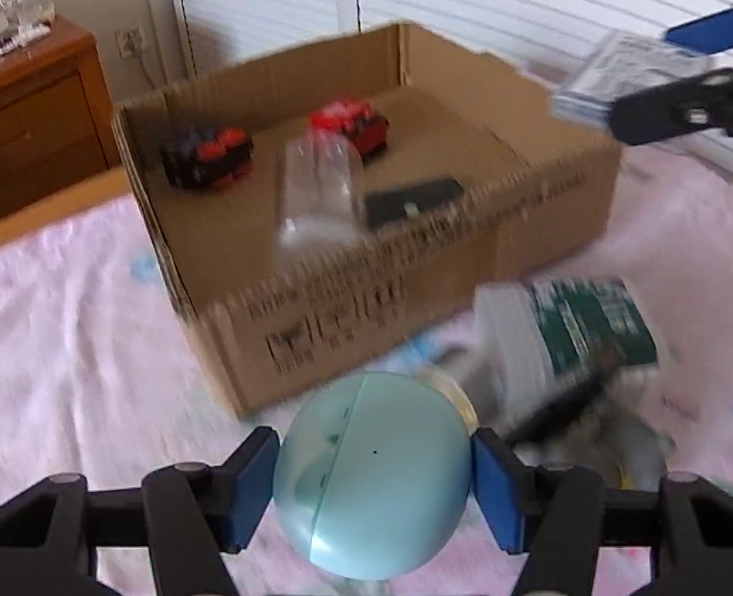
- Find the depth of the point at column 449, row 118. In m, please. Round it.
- It's roughly 0.43 metres from the lens.
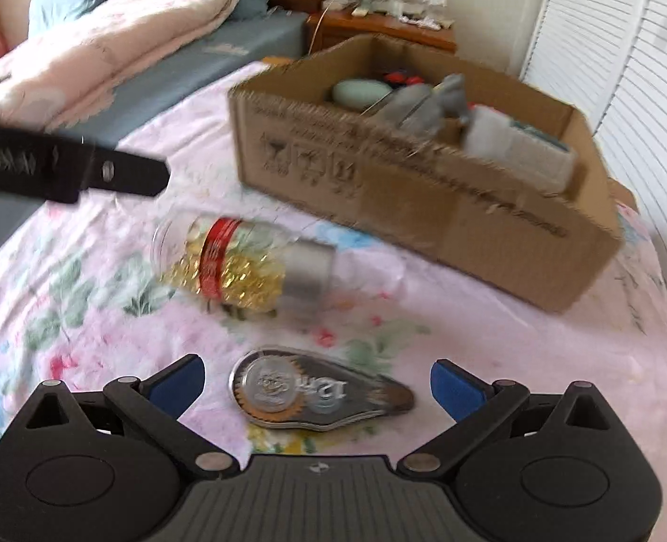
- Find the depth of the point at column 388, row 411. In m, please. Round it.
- It's roughly 0.15 metres from the lens.
